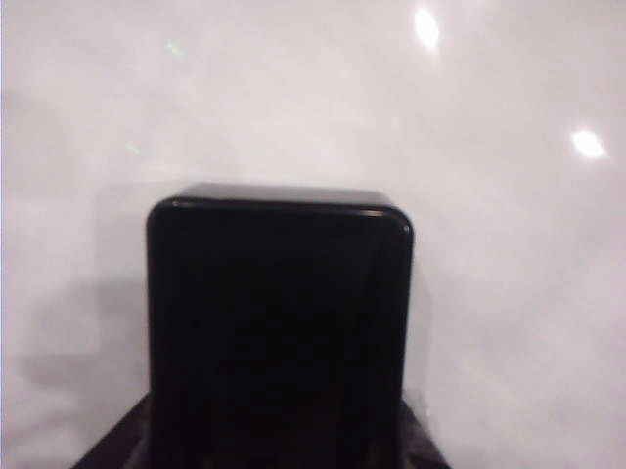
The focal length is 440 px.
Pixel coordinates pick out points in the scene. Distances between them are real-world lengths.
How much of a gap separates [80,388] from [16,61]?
86mm

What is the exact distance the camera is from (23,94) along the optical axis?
0.11m

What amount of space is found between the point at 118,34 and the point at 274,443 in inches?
3.97

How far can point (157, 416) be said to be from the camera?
0.290 ft

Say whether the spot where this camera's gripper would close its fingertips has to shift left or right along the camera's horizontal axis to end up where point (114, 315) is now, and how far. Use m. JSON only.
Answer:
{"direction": "left", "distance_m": 0.045}

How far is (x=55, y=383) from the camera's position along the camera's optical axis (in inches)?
4.79

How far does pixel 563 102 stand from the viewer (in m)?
0.11

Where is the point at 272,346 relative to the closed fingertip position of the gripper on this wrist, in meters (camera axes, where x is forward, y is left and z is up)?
(0.000, 0.001, 0.013)

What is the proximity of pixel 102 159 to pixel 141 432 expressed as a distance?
0.07 metres

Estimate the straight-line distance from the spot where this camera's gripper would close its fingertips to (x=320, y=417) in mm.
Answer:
10

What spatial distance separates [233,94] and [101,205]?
0.04 meters

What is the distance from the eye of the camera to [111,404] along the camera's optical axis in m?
0.12

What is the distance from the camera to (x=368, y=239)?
0.307 feet

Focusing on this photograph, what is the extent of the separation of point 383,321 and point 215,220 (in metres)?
0.04

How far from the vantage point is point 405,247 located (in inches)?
3.67

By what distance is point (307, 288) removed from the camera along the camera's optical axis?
9.6cm

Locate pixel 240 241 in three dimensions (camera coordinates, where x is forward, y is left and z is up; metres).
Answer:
(0.095, 0.017, -0.002)

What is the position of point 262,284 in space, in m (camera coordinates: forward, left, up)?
(0.095, 0.012, -0.011)

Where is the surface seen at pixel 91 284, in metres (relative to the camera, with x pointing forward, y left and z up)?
(0.117, 0.060, -0.014)

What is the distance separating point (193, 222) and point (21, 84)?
0.06 m

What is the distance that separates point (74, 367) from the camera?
12.1cm
